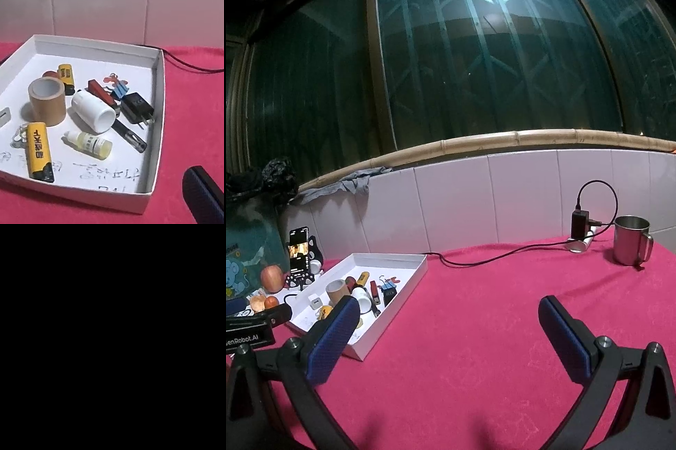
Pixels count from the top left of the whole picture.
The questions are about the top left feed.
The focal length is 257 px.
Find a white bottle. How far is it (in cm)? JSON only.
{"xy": [93, 111], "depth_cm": 31.7}
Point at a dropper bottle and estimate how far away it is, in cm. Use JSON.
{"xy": [88, 145], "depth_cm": 29.8}
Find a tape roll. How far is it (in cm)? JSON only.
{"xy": [47, 103], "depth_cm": 32.4}
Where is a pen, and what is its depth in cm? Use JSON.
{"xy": [128, 133], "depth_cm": 32.1}
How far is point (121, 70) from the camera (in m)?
0.454
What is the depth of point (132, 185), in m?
0.269
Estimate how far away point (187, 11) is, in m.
0.480
